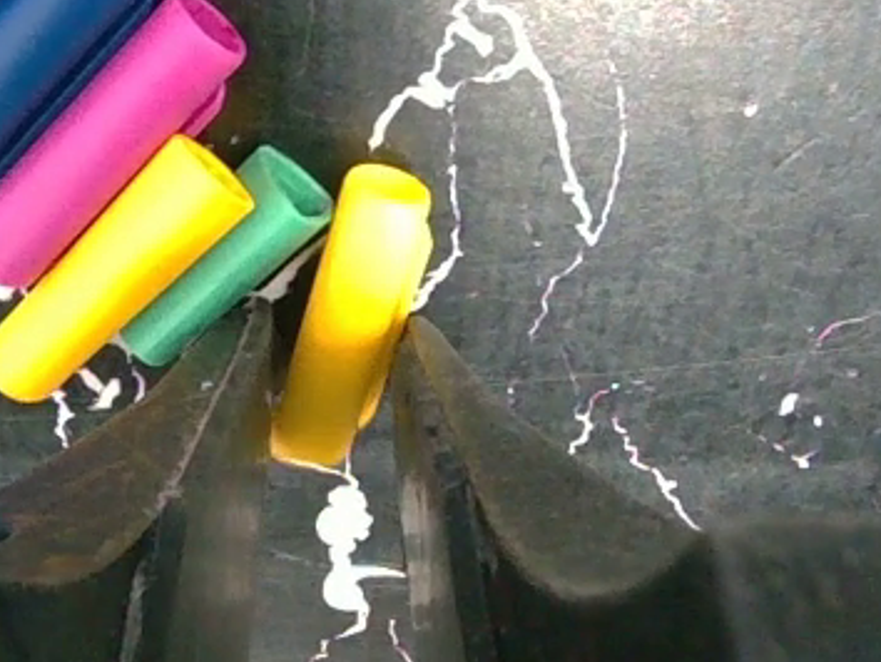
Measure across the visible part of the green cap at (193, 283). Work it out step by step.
Actual span ≈ 3.1 cm
Endpoints: (128, 349), (305, 171)
Span in pixels = sqrt((305 - 128)^2 + (349 - 171)^2) = 251 px
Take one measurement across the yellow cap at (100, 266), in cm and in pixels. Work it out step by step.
Actual span ≈ 1.1 cm
Endpoints: (76, 242), (141, 307)
Span in pixels = sqrt((141 - 76)^2 + (307 - 242)^2) = 92 px
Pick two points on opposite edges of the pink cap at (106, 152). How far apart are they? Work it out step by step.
Actual span ≈ 1.0 cm
Endpoints: (63, 113), (132, 175)
Span in pixels = sqrt((132 - 63)^2 + (175 - 113)^2) = 93 px
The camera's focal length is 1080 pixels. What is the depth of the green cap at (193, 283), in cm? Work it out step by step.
Depth = focal length * actual span / span in pixels = 1080 * 3.1 / 251 = 13.3 cm
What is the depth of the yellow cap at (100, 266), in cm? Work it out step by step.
Depth = focal length * actual span / span in pixels = 1080 * 1.1 / 92 = 12.9 cm
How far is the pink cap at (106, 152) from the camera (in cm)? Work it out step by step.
Depth = focal length * actual span / span in pixels = 1080 * 1.0 / 93 = 11.6 cm
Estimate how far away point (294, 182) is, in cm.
13.4
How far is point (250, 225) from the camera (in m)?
0.130
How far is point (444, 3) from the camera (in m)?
0.127
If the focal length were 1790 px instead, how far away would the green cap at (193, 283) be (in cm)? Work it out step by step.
Depth = focal length * actual span / span in pixels = 1790 * 3.1 / 251 = 22.1 cm
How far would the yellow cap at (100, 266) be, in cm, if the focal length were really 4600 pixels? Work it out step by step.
Depth = focal length * actual span / span in pixels = 4600 * 1.1 / 92 = 55.0 cm
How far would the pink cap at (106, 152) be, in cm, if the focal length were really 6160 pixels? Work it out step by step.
Depth = focal length * actual span / span in pixels = 6160 * 1.0 / 93 = 66.2 cm
